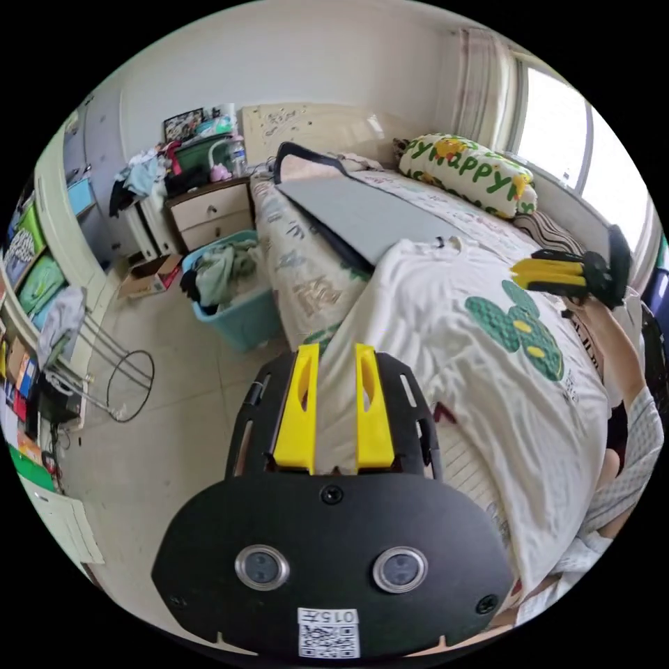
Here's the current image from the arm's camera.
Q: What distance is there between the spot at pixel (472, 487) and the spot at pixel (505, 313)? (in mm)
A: 275
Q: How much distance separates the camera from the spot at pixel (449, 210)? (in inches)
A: 25.2
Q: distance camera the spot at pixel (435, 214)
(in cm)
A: 57.4
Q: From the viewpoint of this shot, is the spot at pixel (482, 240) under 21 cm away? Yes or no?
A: no
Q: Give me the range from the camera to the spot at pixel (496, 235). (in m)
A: 0.549
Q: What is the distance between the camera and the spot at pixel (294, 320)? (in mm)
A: 284
